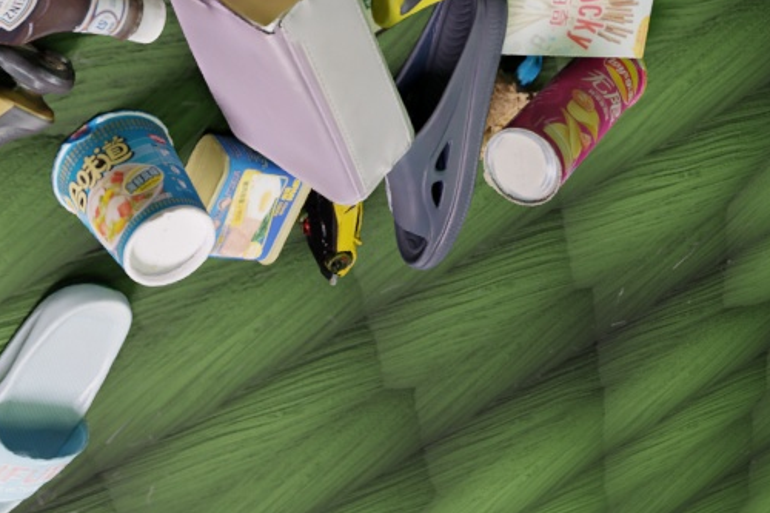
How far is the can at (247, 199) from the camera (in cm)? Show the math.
Edges: (186, 162), (298, 217)
Actual size parallel to the image plane: about 10.0 cm
Size in pixels = sqrt((298 - 186)^2 + (217 - 162)^2) = 125 px
Focal length: about 1410 px
Distance = focal length * actual size / size in pixels = 1410 * 10.0 / 125 = 112.8 cm
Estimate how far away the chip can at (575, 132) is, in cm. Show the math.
Edges: (635, 59), (509, 201)
Actual size parallel to the image plane: about 16.3 cm
Size in pixels = sqrt((635 - 509)^2 + (201 - 59)^2) = 190 px
Distance = focal length * actual size / size in pixels = 1410 * 16.3 / 190 = 121.0 cm
